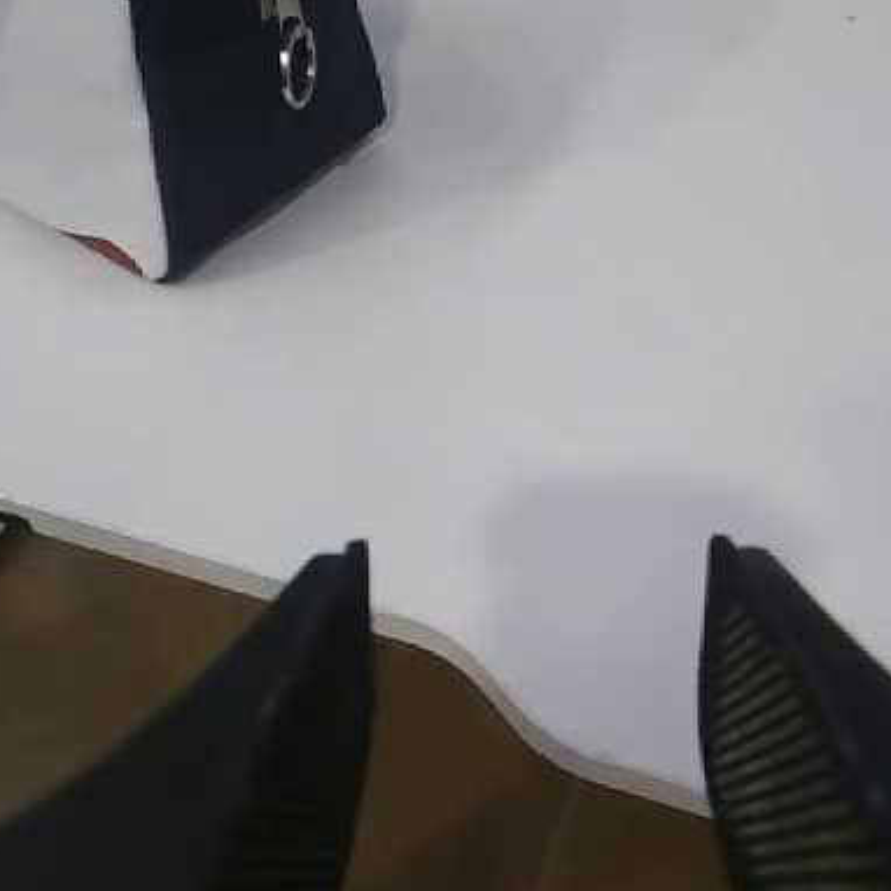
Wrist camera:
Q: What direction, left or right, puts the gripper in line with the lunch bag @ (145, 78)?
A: left
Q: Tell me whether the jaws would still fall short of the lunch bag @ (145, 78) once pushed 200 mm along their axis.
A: yes
